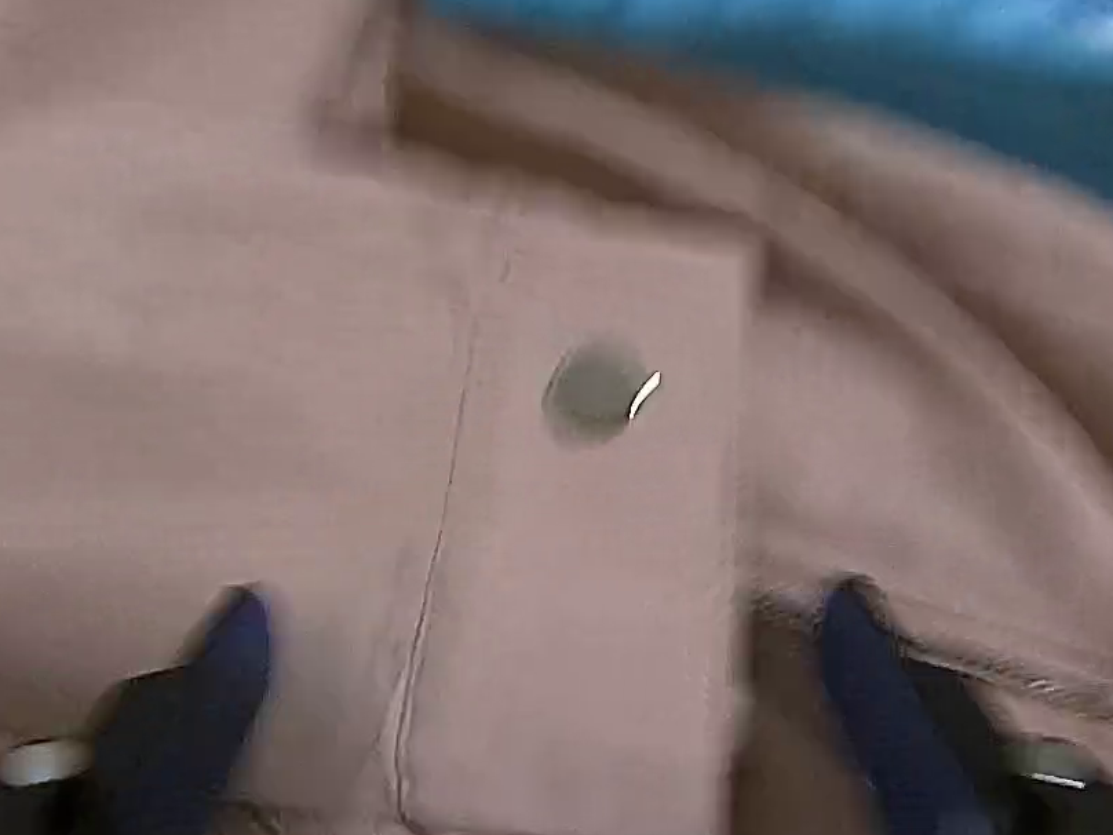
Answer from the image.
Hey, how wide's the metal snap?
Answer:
About 1.8 centimetres
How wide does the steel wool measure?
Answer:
Not in frame
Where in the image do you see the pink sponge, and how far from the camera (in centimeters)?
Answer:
No pink sponge visible
